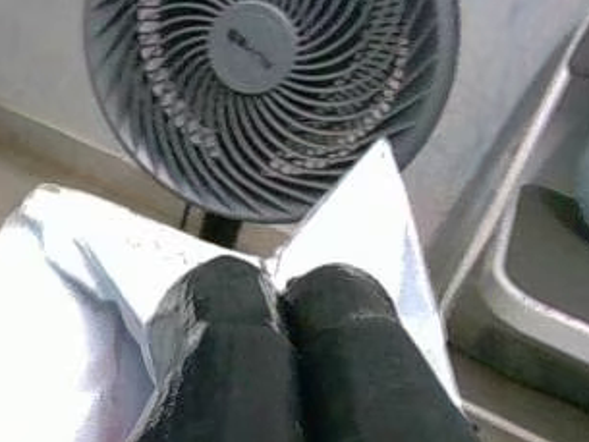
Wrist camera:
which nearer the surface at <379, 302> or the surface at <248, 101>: surface at <379, 302>
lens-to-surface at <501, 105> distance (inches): 47.0
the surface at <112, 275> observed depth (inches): 4.1
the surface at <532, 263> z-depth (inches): 36.4
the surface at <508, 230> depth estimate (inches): 38.3
